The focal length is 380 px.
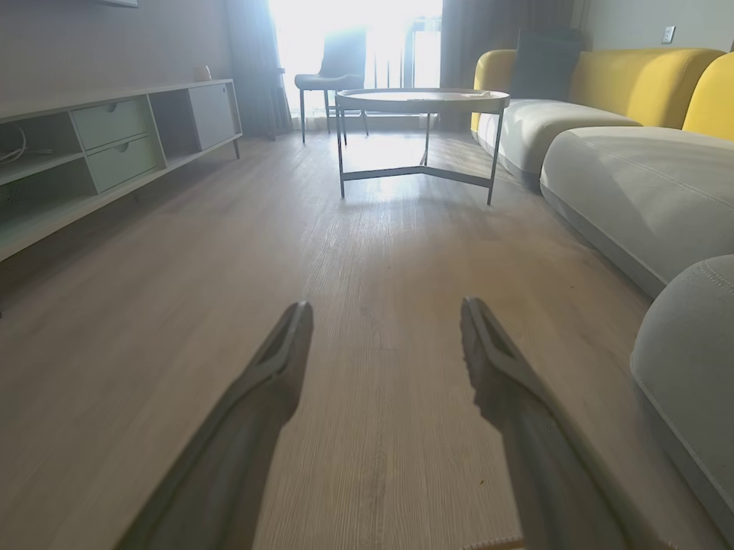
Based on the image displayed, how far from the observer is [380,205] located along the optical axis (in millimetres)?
1689

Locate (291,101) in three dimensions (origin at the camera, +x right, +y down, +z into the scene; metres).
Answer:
(-0.664, -1.530, 3.304)

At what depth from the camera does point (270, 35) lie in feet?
9.618

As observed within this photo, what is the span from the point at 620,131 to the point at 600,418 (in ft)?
3.685

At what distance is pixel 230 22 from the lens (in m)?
2.911

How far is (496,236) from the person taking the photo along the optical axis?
134.9cm

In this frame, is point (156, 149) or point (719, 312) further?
point (156, 149)

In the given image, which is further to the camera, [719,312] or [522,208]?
[522,208]

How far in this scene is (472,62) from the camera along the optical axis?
3214 millimetres

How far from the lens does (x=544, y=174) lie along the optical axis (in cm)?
153.5

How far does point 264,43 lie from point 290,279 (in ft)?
8.629

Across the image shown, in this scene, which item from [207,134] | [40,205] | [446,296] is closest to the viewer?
[446,296]

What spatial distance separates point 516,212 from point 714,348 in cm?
116.2

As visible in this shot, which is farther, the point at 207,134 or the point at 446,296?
the point at 207,134

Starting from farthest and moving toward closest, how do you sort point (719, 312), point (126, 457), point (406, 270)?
point (406, 270)
point (126, 457)
point (719, 312)

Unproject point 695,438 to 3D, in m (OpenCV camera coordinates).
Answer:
(0.451, 0.226, 0.476)

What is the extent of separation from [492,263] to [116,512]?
1066mm

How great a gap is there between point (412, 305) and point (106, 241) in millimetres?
1222

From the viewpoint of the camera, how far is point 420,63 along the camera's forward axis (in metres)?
3.334

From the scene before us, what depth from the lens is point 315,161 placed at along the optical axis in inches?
95.28

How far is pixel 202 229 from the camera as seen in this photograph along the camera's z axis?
60.81 inches

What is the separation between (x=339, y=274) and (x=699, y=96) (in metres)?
1.577

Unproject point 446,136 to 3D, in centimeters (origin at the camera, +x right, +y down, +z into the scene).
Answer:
(61.8, -109.4, 287.2)
